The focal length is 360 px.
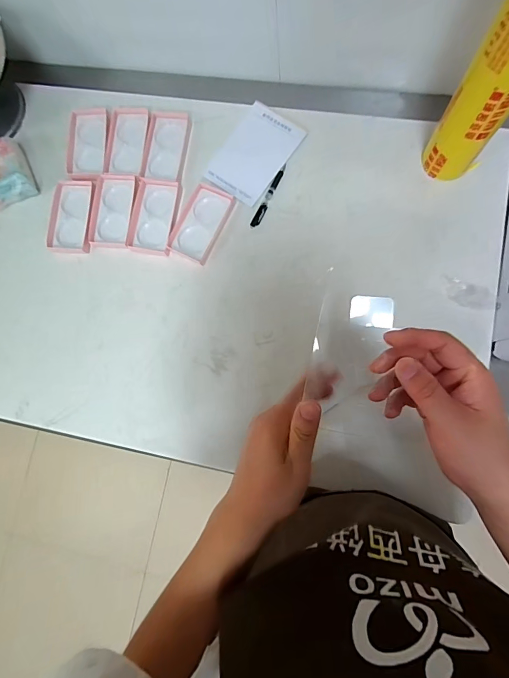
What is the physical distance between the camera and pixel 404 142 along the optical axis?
673mm

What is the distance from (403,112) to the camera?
2.341 ft

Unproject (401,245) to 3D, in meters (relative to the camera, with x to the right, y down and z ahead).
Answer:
(0.271, -0.172, 0.656)

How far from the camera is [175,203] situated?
71.0 centimetres

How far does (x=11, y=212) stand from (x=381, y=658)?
94.2cm

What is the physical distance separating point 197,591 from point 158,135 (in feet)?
2.56

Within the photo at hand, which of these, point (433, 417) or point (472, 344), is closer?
point (433, 417)

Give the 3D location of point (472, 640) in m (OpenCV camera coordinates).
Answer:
(0.148, 0.205, 0.243)

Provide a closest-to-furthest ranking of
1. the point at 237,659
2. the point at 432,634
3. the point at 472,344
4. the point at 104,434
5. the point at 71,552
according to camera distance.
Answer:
the point at 237,659
the point at 432,634
the point at 472,344
the point at 104,434
the point at 71,552

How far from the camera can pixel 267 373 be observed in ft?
2.15

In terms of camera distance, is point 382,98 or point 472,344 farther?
point 382,98

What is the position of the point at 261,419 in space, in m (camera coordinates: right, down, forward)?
(0.006, 0.074, 0.329)

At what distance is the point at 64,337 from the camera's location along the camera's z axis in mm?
744

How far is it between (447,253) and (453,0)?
0.38 m

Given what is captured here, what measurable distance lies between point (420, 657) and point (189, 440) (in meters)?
0.47

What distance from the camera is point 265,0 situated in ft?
2.08

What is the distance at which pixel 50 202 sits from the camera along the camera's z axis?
75.3cm

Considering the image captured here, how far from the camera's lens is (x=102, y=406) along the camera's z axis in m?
0.72

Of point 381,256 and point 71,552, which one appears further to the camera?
point 71,552

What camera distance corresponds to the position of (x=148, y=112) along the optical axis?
0.74 meters

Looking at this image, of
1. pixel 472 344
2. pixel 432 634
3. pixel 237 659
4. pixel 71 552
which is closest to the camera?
pixel 237 659

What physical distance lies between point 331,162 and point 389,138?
118mm

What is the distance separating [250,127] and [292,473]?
0.68 m
